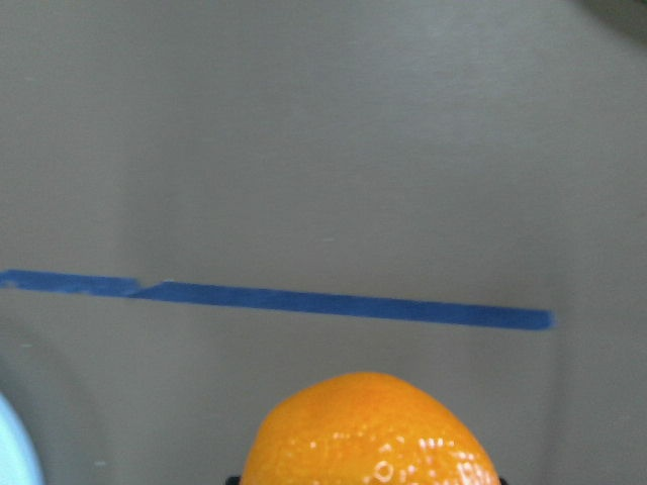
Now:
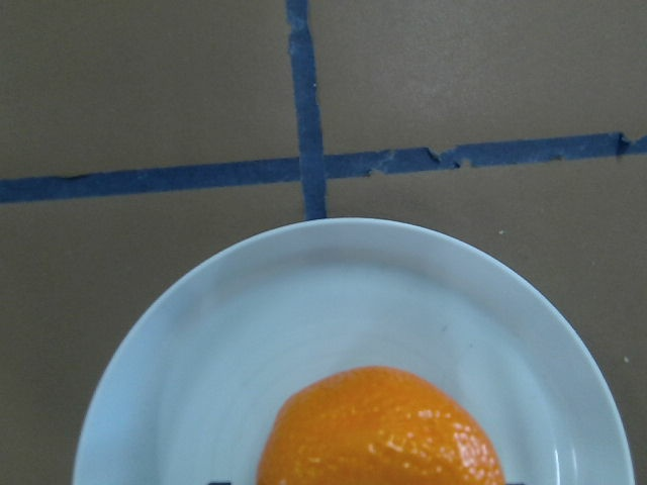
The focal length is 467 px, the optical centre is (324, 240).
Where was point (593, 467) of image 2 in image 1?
out of view
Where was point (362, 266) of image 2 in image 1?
out of view
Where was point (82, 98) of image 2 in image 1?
out of view
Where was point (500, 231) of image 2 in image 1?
out of view
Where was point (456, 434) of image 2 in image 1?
moved
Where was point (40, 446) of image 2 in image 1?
out of view
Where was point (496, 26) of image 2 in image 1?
[2, 171]
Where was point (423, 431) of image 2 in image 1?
moved
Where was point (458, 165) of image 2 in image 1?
out of view
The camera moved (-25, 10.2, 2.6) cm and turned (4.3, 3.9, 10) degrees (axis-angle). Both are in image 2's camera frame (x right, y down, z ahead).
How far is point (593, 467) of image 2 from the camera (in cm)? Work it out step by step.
In image 1: out of view, so can't triangulate
Estimated depth ≈ 16.6 cm
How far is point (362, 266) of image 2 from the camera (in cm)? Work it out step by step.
In image 1: out of view, so can't triangulate
Estimated depth ≈ 17.7 cm
